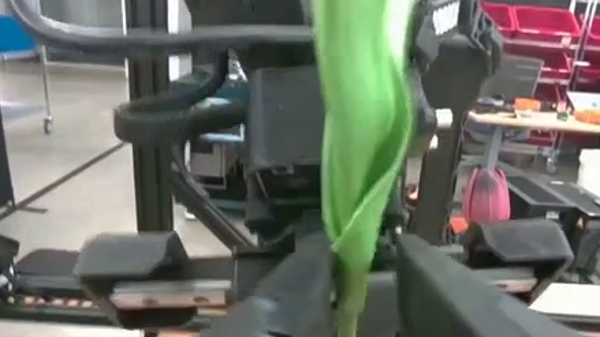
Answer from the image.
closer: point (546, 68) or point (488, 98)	point (488, 98)
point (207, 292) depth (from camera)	0.6 feet
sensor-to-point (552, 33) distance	12.4 feet
